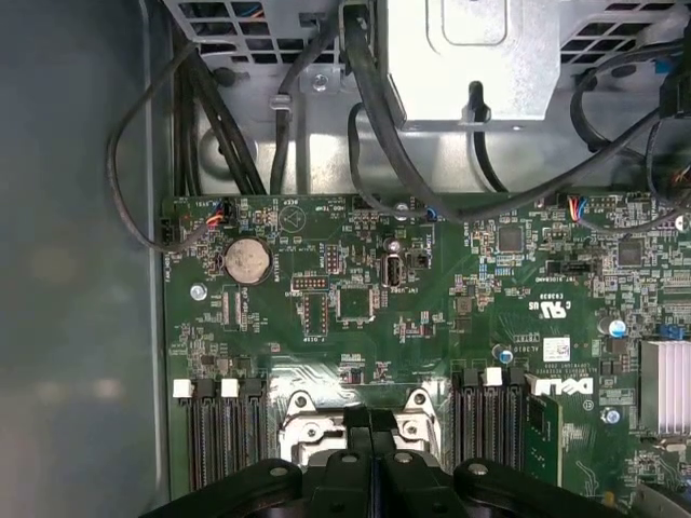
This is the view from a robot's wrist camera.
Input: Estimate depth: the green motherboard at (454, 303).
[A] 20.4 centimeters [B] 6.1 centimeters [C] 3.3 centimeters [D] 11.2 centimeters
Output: [A] 20.4 centimeters
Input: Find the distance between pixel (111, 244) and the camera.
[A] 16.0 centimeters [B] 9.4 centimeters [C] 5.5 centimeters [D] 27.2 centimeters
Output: [A] 16.0 centimeters
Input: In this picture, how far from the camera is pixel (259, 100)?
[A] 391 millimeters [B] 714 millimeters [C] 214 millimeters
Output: [C] 214 millimeters
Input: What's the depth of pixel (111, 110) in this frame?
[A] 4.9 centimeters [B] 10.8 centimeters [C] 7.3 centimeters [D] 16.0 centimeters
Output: [D] 16.0 centimeters
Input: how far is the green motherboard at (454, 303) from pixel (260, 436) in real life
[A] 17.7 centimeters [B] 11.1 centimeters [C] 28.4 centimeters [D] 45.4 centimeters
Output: [B] 11.1 centimeters
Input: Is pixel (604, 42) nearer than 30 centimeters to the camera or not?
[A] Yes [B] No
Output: [A] Yes
